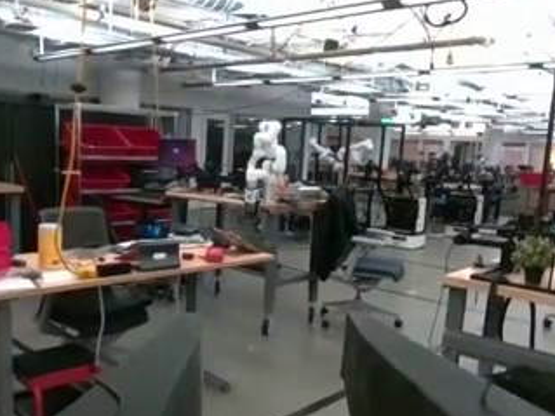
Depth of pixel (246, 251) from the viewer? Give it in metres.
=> I'd estimate 3.37 m.
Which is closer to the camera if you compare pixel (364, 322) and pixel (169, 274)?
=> Pretty sure it's pixel (364, 322).
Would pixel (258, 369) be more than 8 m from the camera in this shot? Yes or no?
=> no
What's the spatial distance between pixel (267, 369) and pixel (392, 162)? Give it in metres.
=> ~2.86 m
